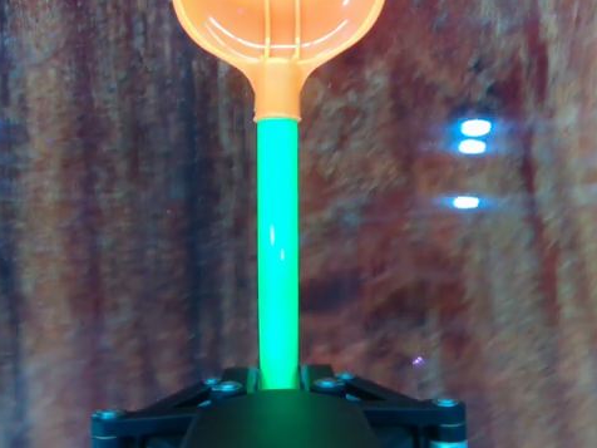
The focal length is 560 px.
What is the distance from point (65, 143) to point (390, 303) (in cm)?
24.9

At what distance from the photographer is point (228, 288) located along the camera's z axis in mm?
397

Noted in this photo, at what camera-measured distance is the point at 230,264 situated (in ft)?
1.29

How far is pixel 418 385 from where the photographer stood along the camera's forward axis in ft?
1.34

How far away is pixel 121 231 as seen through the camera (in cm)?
39.0

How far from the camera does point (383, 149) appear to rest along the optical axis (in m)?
0.39

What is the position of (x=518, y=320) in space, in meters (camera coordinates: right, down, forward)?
(0.155, 0.068, 0.405)

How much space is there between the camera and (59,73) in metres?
0.38

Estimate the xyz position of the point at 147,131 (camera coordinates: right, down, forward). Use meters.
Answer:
(-0.102, -0.063, 0.382)

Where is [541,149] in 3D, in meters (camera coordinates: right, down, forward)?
(0.164, -0.050, 0.390)

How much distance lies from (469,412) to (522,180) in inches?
6.68

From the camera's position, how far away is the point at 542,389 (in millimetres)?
412

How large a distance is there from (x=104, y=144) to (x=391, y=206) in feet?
0.66

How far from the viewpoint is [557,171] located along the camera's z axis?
392 mm

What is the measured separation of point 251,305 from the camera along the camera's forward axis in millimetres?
399

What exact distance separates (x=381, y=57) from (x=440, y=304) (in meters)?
0.17

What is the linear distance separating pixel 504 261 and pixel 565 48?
147 millimetres

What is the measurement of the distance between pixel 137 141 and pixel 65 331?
14.5 centimetres
